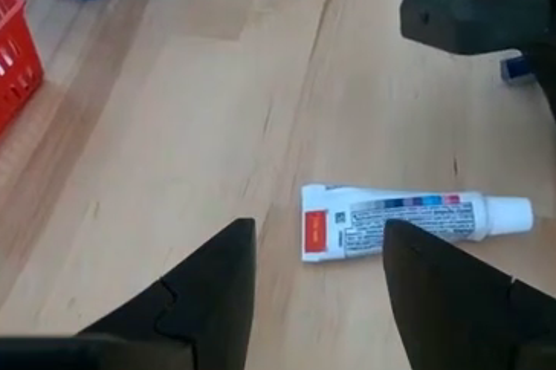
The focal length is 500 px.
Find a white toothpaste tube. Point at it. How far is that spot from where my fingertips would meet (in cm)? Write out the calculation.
Where the fingertips would meet: at (323, 245), depth ≈ 11.0 cm
White toothpaste tube: at (345, 213), depth ≈ 22.8 cm
Forward = object depth - fingertip depth = 22.8 - 11.0 = 11.8 cm
Right of the fingertips ≈ 2.1 cm
Down from the fingertips ≈ 0.6 cm
Total distance = sqrt(forward^2 + right^2 + down^2) = sqrt(11.8^2 + 2.1^2 + 0.6^2) = 12.0 cm
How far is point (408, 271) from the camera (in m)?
0.090
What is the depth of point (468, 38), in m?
0.170
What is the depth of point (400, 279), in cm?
9.4
